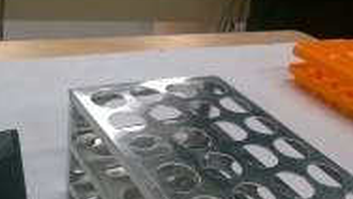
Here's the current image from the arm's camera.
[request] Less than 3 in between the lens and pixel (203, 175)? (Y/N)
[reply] N
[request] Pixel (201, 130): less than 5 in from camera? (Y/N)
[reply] N
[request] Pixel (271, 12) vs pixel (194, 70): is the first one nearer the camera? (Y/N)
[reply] N
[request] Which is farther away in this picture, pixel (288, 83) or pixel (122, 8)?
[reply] pixel (122, 8)
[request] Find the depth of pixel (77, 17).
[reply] 67.0 in
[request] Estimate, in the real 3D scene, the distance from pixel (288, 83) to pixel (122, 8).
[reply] 54.4 in
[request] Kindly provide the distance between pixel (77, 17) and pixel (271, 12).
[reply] 30.6 in
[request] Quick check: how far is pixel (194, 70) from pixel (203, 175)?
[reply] 12.3 in
